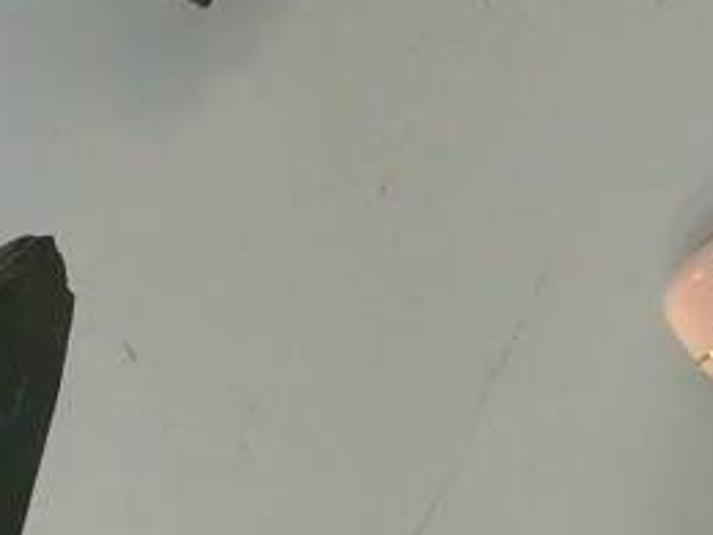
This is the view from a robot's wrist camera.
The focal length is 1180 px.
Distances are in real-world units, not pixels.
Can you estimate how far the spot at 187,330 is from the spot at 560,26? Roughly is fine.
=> ~18 centimeters.
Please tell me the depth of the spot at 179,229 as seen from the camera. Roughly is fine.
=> ~44 centimeters.
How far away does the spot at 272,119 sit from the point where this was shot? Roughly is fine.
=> ~44 centimeters.
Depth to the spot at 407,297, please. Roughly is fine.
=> ~42 centimeters.
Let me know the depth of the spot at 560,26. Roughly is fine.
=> ~43 centimeters.
